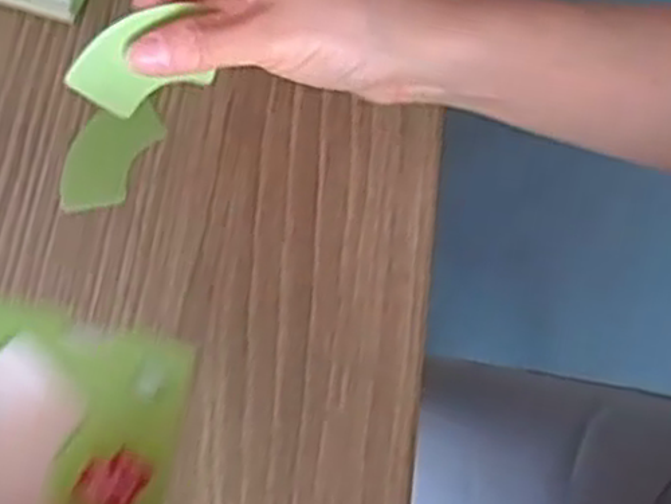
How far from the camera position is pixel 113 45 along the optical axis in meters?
0.366

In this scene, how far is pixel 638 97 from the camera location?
395 millimetres

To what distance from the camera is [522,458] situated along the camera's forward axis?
0.605 m

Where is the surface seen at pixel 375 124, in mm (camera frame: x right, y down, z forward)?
(17, -55, 439)

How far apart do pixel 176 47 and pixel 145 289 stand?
0.105 m

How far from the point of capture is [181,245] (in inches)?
16.57

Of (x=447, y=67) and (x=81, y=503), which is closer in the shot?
(x=81, y=503)

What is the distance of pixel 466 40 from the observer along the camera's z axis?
0.368 m

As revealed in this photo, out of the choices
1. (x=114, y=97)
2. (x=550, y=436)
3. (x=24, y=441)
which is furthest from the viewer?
(x=550, y=436)

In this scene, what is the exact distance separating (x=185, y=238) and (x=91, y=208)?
44 mm

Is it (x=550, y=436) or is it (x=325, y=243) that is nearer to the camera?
(x=325, y=243)

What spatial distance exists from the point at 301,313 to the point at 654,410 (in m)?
0.302

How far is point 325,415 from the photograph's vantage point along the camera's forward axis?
387 mm

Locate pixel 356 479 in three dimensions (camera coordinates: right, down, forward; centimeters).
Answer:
(0.8, 8.5, 37.8)

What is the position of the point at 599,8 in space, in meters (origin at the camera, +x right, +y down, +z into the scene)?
(0.100, -0.092, 0.388)

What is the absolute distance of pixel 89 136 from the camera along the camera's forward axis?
0.439 m

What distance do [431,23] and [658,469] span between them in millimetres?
329

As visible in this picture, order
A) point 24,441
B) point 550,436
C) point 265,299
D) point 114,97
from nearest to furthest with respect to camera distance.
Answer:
point 24,441
point 114,97
point 265,299
point 550,436

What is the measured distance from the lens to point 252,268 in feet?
1.364

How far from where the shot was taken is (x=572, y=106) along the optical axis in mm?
398

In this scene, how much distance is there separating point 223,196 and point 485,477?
0.913 ft

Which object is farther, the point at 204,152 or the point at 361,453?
the point at 204,152

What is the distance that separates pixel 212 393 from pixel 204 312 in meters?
0.034
